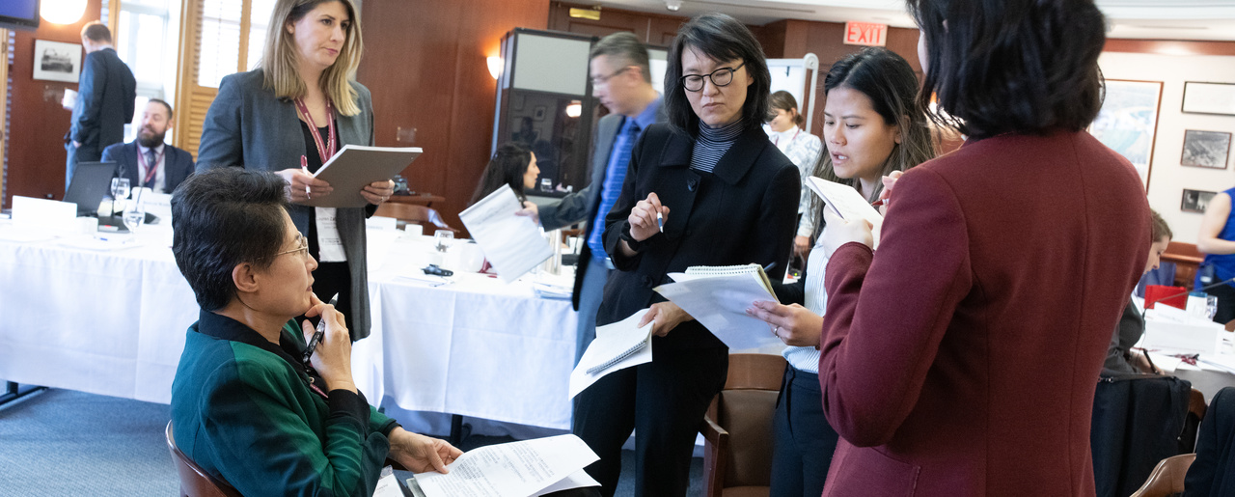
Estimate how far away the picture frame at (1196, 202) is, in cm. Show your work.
Opposite edges: (1182, 193), (1217, 193)
True size: about 35.6 cm
Size in the image = 1217 - 1182 = 35 px
Focal length: about 850 px
Distance = focal length * true size / size in the image = 850 * 35.6 / 35 = 864.6 cm
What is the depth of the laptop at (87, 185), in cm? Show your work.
Opposite edges: (99, 162), (78, 216)
True size: about 27.7 cm
Size in the image = sqrt((99 - 78)^2 + (216 - 162)^2) = 58 px
Distance = focal length * true size / size in the image = 850 * 27.7 / 58 = 405.9 cm
